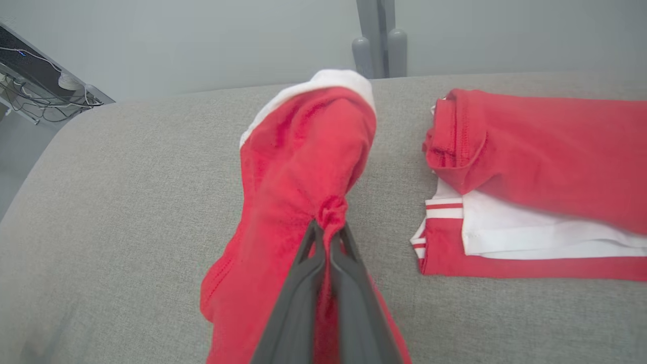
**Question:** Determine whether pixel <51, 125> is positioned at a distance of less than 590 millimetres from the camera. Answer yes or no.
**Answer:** No.

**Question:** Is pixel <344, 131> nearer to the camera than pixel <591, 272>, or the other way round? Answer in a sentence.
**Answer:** That would be pixel <344, 131>.

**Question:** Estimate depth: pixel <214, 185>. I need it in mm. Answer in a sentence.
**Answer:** The camera is 293 millimetres from pixel <214, 185>.

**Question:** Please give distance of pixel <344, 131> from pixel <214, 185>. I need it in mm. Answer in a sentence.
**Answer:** I get 229 millimetres.

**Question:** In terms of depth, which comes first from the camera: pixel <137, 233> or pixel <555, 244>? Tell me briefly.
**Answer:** Pixel <555, 244>, by the look of it.

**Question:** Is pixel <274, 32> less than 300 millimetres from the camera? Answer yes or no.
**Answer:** No.

